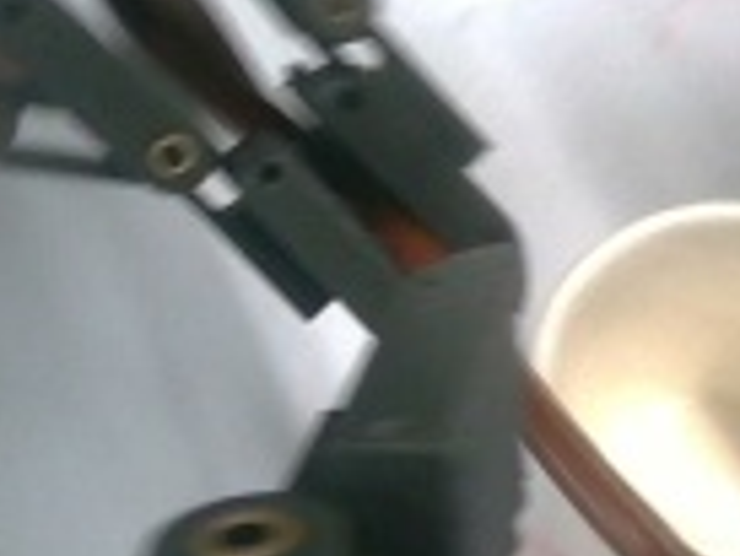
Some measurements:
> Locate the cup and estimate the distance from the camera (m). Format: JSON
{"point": [731, 396], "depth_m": 0.230}
